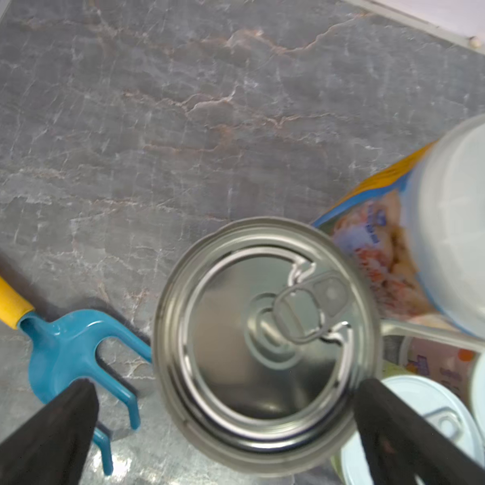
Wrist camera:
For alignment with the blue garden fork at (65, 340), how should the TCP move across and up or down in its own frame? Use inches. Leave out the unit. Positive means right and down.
-4.4, 2.4
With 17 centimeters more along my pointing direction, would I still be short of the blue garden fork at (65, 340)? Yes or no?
no
